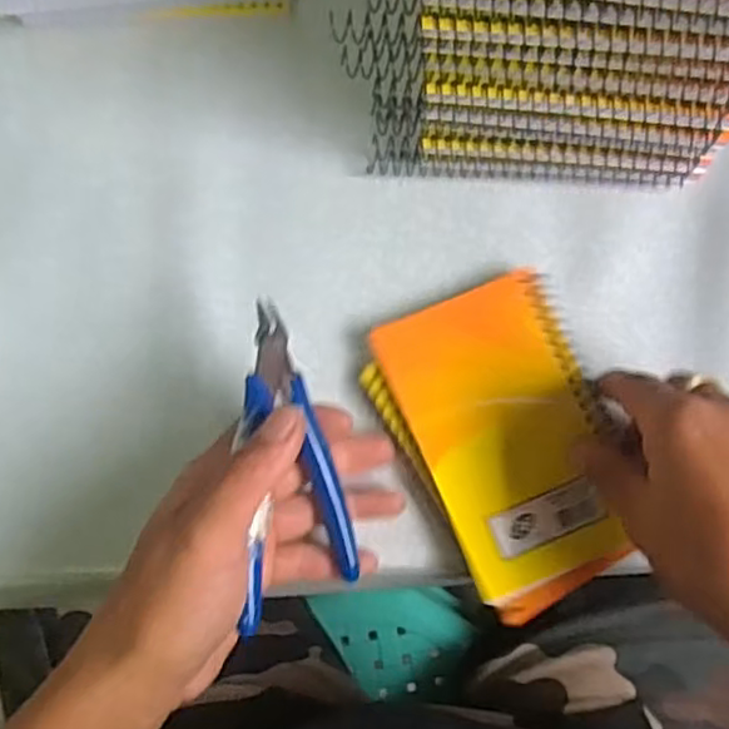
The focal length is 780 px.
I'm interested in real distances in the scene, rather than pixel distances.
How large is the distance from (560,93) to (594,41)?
0.027 m

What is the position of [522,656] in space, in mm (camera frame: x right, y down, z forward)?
(106, 195, 499)

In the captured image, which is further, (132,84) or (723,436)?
(132,84)

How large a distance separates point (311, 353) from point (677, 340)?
0.170 meters

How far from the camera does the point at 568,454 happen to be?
340 millimetres

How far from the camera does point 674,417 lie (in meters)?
0.275

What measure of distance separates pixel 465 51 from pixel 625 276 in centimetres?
12.8

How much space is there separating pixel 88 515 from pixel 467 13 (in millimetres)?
266

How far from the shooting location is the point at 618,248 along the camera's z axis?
37.4cm

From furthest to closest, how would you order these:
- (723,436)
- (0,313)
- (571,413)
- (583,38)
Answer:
(0,313) → (571,413) → (583,38) → (723,436)

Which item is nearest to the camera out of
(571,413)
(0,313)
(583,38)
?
(583,38)

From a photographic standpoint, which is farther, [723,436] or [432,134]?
[432,134]

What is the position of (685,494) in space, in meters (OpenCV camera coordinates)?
(0.111, 0.045, 0.261)

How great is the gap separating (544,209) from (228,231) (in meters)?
0.151

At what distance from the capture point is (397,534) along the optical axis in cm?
34.8

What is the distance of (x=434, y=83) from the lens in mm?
331

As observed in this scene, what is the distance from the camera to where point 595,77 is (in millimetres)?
318

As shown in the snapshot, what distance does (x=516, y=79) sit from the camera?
324 mm

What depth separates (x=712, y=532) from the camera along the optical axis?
0.251 metres

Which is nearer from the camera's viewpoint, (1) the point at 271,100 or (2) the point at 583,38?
(2) the point at 583,38

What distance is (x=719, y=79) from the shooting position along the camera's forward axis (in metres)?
0.308

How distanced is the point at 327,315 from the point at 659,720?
1.050 ft

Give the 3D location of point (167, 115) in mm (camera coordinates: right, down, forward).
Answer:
(-95, -119, 403)
